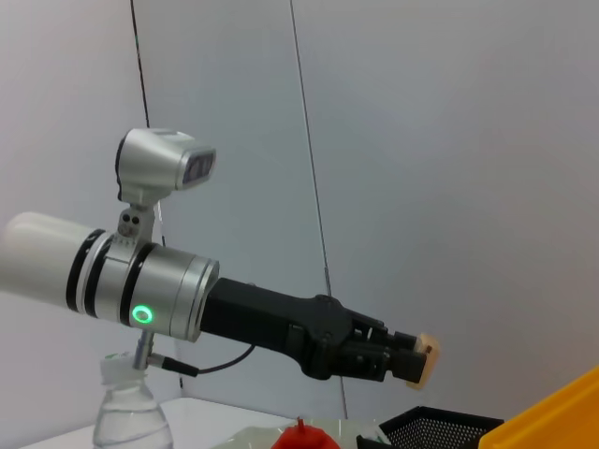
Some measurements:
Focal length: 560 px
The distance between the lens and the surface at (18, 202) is 87.3 cm.
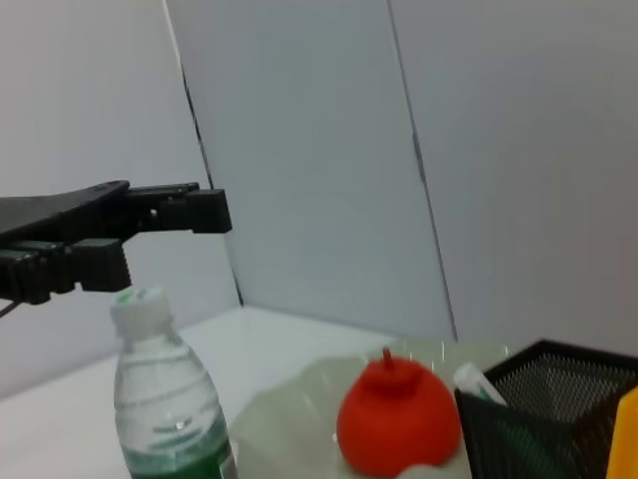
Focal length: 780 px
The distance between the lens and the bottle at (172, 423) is 45.0 cm.
